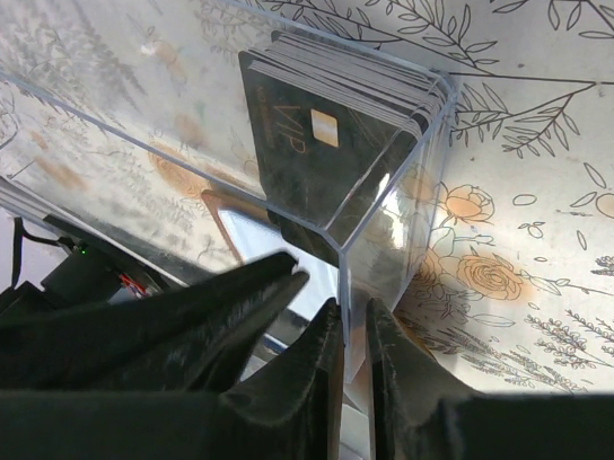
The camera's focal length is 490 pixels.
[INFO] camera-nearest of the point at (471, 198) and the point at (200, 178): point at (471, 198)
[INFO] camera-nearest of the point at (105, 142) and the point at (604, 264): point at (604, 264)
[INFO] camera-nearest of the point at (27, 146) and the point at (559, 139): point at (559, 139)
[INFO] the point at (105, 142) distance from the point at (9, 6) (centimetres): 8.4
